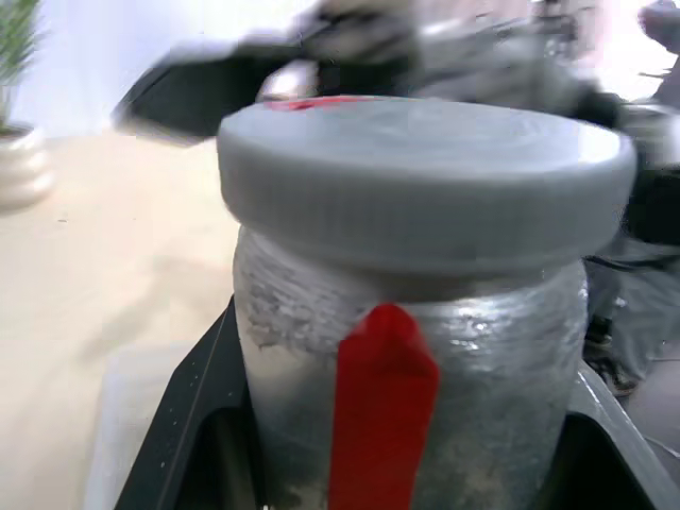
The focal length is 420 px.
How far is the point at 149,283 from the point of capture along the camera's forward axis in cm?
36.1

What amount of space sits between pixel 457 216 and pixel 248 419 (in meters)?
0.04

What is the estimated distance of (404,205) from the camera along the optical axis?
0.05 m

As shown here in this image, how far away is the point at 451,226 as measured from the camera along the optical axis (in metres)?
0.05

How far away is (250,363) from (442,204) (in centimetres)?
3.6

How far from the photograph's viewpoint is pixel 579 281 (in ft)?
0.21

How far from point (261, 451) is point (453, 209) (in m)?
0.04

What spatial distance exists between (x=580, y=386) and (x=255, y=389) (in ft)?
0.17

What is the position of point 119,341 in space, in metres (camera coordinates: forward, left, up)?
(0.296, 0.157, -0.061)

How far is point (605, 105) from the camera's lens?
0.781 feet

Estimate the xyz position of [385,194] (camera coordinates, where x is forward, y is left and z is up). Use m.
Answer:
(0.054, -0.006, 0.008)

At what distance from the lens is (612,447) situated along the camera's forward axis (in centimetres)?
5.8

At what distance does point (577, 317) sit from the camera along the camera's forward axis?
0.06 metres

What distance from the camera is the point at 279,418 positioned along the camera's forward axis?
0.06m

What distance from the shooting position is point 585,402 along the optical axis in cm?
6.3

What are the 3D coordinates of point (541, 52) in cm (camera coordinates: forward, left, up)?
(18.9, -9.2, 9.3)
